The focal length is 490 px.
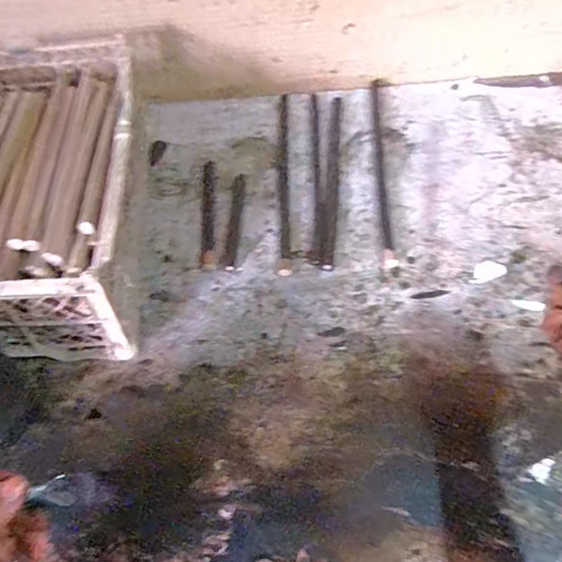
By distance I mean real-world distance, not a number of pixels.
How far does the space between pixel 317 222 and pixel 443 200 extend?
0.544 feet

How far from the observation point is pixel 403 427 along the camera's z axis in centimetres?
48.3

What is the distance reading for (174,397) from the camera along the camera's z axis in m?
0.507

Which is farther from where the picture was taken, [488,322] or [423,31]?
[423,31]

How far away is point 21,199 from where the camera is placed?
53.2cm

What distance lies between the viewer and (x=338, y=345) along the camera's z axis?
54.4cm

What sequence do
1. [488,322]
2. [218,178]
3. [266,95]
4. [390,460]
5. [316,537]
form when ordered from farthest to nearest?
1. [266,95]
2. [218,178]
3. [488,322]
4. [390,460]
5. [316,537]

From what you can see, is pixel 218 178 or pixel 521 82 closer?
pixel 218 178

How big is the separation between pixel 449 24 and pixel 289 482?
67.6cm

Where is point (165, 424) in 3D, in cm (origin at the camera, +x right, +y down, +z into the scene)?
(-12.1, 15.1, 48.5)

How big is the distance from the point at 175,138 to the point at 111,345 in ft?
1.214

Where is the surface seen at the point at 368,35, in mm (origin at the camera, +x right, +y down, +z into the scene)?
(120, -340, 777)

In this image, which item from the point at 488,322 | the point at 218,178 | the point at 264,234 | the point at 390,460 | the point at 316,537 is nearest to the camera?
the point at 316,537

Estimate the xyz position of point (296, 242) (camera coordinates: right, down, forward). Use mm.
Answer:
(17, -44, 636)

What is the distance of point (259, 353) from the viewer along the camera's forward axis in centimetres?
53.7

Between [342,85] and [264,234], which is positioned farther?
[342,85]

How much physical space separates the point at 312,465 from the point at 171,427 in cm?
15.0

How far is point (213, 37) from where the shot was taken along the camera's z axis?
75.2cm

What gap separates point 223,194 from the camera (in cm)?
69.9

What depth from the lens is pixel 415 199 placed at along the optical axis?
2.219 feet

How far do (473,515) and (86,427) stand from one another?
1.265 feet

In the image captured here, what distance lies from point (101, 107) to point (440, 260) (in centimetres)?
45.5

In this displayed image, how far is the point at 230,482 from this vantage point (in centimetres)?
44.3
